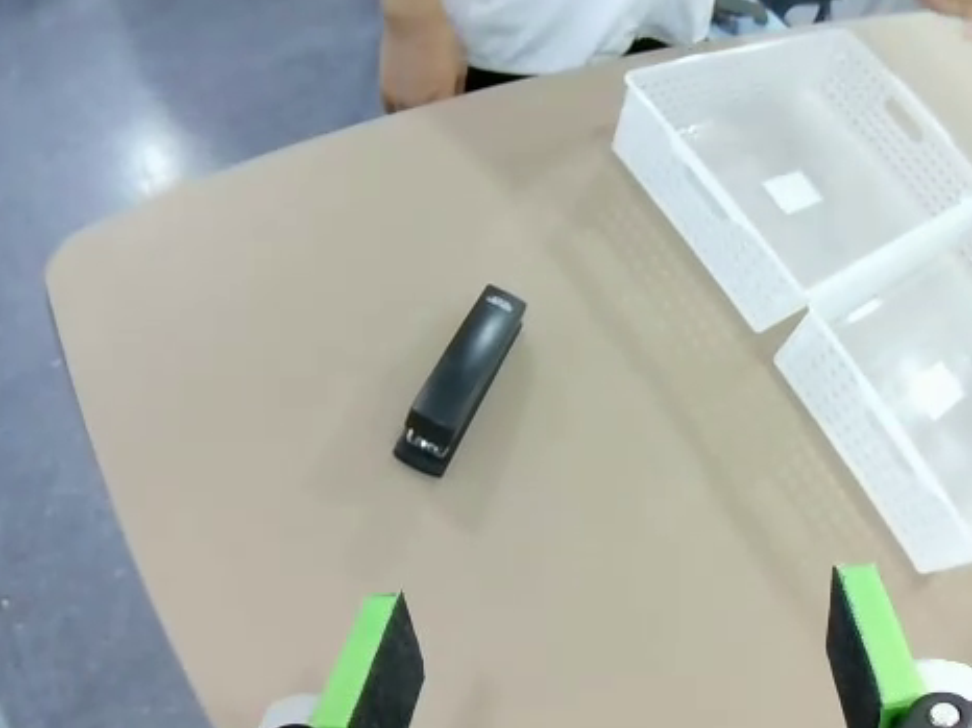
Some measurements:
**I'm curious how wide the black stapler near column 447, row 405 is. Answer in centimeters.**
3.0 centimeters.

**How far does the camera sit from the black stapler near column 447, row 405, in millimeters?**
404 millimeters.

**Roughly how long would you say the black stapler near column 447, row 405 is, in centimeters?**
11.9 centimeters.

